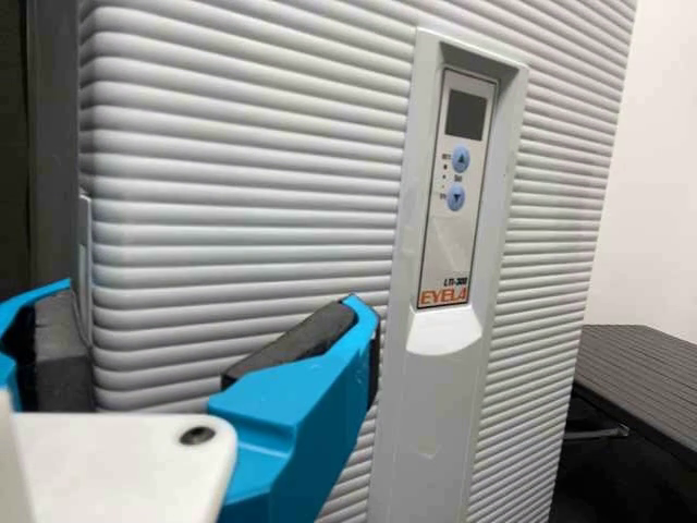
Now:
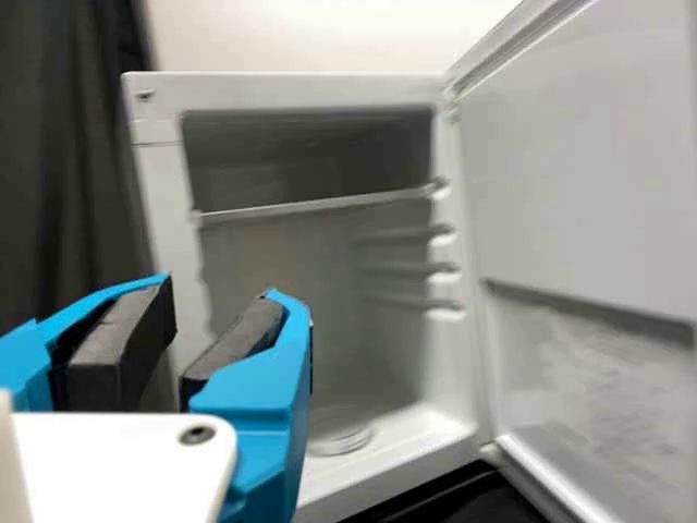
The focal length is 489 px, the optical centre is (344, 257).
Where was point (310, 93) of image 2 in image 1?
out of view
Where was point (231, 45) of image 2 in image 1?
out of view
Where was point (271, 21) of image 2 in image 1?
out of view
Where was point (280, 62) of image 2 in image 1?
out of view
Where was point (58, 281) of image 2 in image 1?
out of view
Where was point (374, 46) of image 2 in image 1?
out of view
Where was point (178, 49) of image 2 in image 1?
out of view
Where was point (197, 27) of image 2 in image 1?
out of view
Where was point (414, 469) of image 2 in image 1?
out of view
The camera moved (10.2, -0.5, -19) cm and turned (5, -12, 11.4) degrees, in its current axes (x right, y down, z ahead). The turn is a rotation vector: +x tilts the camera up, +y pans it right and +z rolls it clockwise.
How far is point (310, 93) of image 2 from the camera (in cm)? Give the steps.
Same point in image 1: out of view, so can't triangulate
Estimated depth ≈ 38.1 cm
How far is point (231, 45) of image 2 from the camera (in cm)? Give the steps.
Same point in image 1: out of view, so can't triangulate
Estimated depth ≈ 68.5 cm
